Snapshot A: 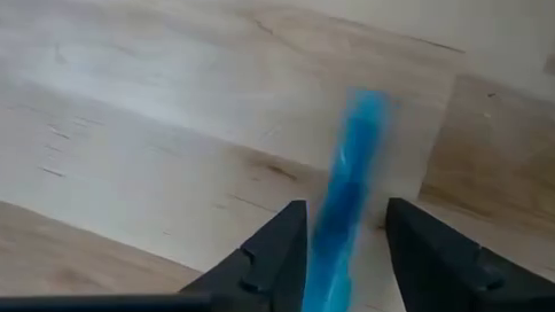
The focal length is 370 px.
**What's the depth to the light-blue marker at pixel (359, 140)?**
10.1 centimetres

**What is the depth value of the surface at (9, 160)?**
12.7 centimetres

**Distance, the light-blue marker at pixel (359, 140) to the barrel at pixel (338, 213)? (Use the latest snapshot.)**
2.2 centimetres

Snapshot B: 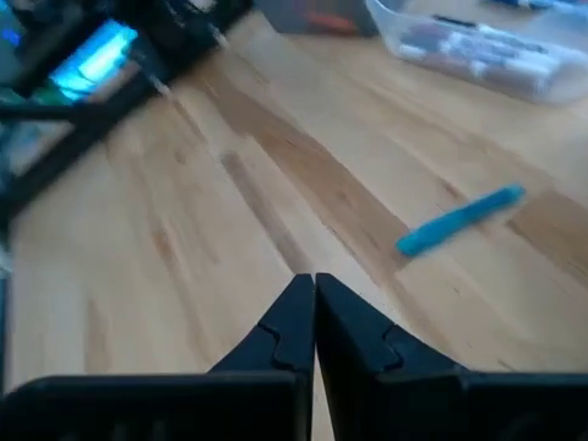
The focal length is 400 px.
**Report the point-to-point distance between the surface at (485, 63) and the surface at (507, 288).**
18.0 centimetres

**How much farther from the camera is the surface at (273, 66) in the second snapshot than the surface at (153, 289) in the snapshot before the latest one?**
35.1 centimetres

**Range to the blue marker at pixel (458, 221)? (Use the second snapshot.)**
26.8 centimetres

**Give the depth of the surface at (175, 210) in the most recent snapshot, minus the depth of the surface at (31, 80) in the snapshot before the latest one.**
29.6 centimetres

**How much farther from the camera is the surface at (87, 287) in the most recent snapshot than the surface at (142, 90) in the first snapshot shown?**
30.5 centimetres

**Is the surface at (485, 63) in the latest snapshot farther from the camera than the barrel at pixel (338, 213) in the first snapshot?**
Yes

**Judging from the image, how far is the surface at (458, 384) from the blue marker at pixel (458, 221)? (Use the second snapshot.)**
25.0 centimetres

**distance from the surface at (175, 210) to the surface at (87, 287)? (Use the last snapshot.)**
12.8 centimetres

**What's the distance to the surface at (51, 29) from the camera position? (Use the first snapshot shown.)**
11.7 centimetres

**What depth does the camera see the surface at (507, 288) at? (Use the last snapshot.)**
23.7 centimetres

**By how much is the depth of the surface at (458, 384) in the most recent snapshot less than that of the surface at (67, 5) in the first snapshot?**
7.8 centimetres

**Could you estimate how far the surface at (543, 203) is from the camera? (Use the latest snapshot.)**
25.3 centimetres

